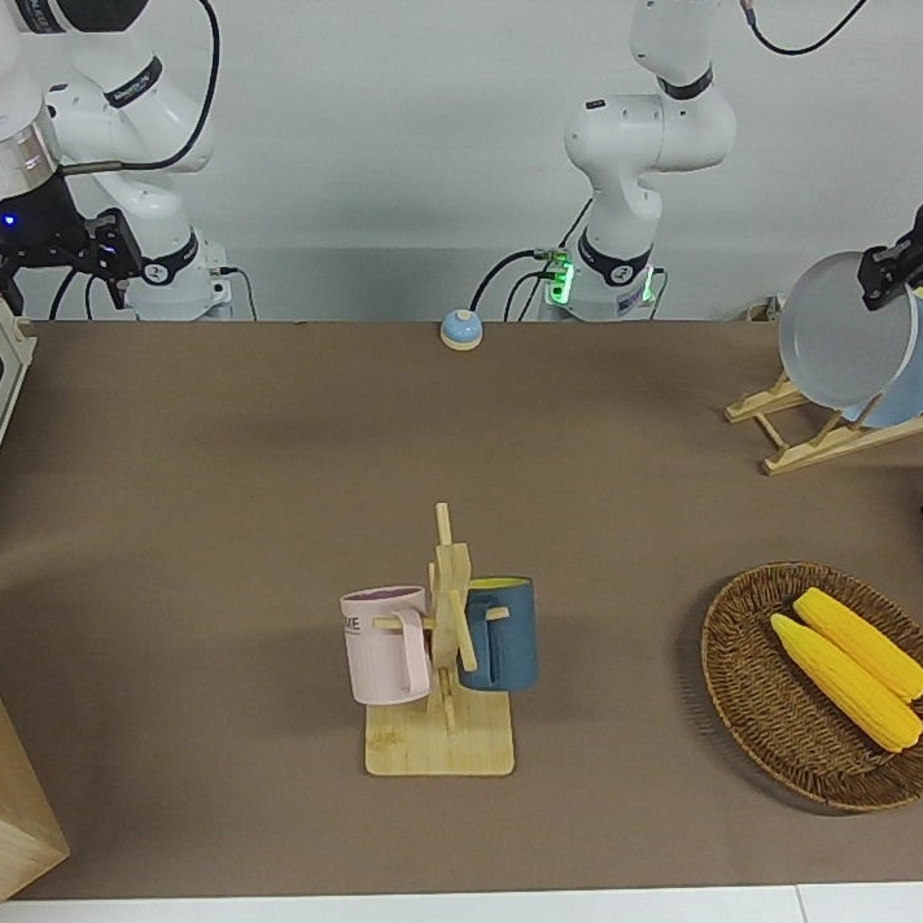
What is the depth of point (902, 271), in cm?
85.6
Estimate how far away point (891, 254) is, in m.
0.835
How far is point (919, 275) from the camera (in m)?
0.870
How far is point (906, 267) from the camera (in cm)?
85.0
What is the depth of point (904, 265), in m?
0.845
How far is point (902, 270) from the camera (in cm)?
85.6
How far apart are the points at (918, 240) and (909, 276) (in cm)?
5.6
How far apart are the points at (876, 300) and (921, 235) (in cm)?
11.1
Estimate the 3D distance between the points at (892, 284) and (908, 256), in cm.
5.4
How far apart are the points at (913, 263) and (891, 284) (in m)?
0.036
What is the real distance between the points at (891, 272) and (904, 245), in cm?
4.8
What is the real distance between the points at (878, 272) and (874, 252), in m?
0.022
